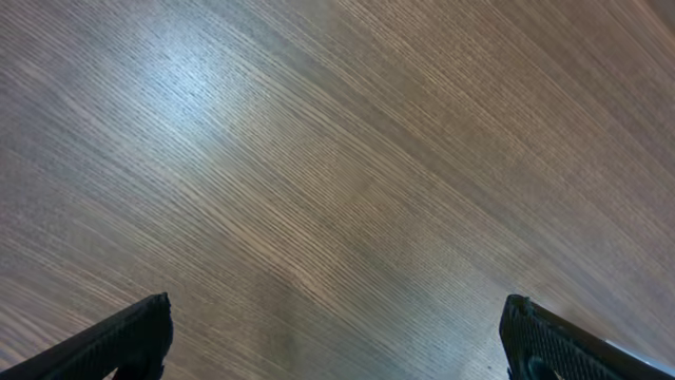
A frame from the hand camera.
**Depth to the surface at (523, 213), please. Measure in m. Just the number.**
0.289

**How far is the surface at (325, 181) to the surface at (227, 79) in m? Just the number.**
0.100

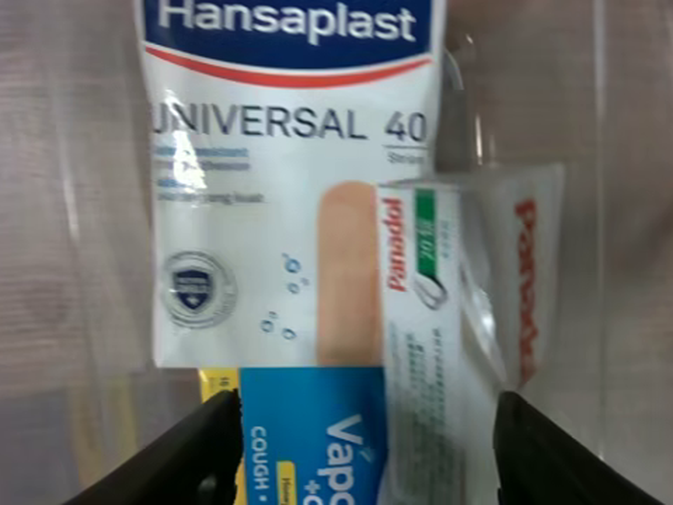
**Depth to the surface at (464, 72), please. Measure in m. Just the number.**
0.170

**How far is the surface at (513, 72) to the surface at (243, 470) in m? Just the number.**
0.170

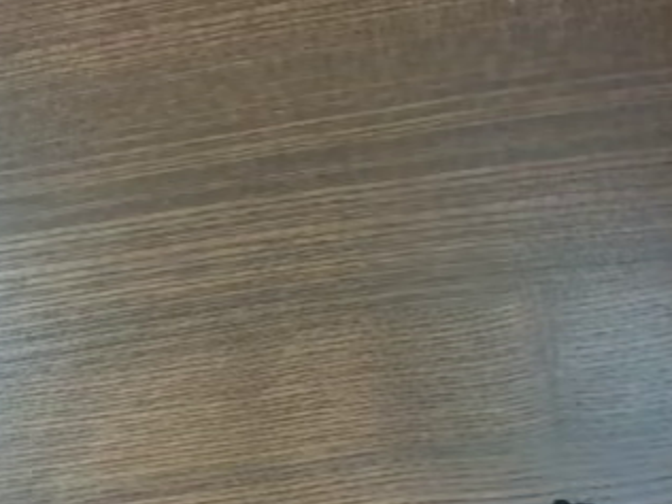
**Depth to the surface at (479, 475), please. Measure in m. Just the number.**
0.250

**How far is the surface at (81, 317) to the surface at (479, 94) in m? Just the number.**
0.165

